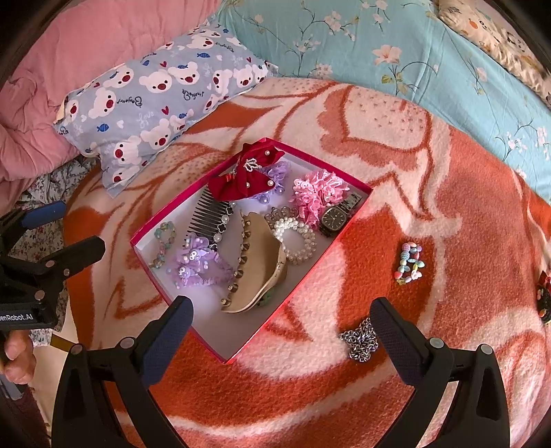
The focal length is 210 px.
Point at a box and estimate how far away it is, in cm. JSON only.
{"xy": [224, 333], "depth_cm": 20.2}
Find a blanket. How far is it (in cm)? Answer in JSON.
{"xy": [293, 389], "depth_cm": 17.2}
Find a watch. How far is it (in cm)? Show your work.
Position in the image: (335, 216)
Edge pixels: (330, 207), (348, 219)
Span in the image = √((348 − 330)² + (219 − 207)²) = 22 px
Real span ≈ 2.7 cm
Distance = focal length × real span ÷ span in the image = 210 × 2.7 ÷ 22 = 25.8 cm
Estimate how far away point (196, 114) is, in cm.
42.2
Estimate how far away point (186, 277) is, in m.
0.218
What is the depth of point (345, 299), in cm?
22.6
